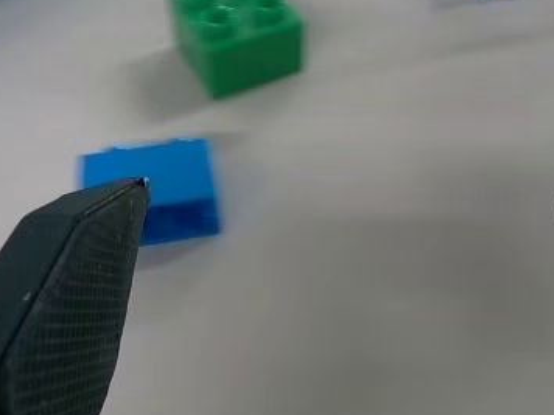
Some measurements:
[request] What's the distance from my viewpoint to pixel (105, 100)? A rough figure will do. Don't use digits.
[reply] two hundred eighteen millimetres
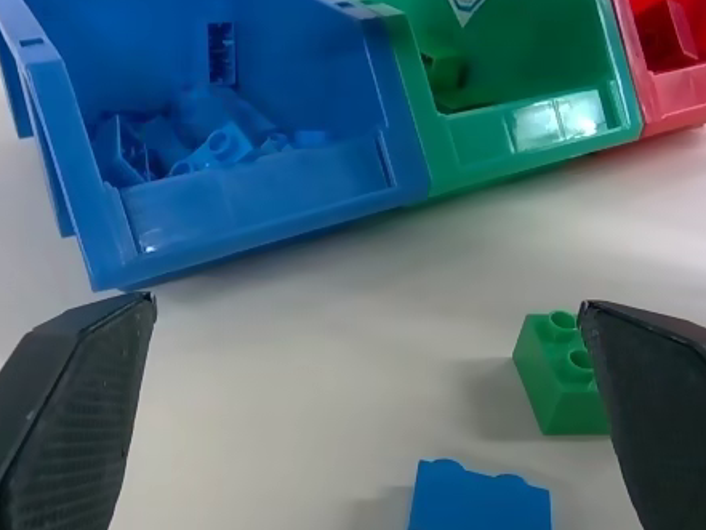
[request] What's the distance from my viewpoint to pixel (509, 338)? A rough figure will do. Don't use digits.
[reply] two hundred five millimetres
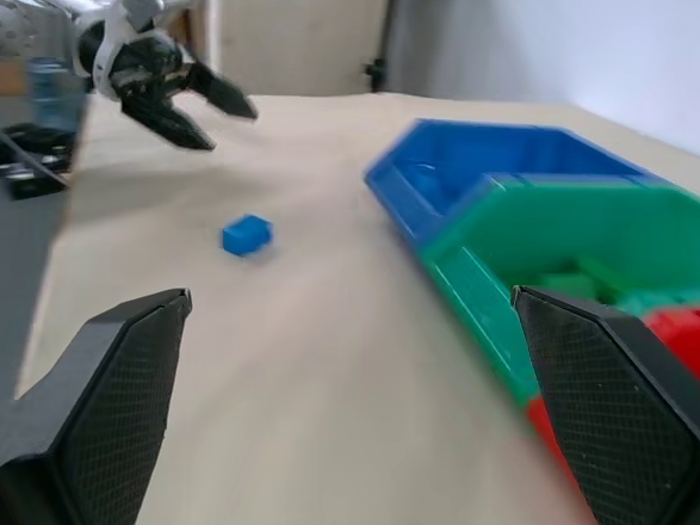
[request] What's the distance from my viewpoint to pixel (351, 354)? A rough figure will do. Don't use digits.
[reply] two hundred forty-nine millimetres
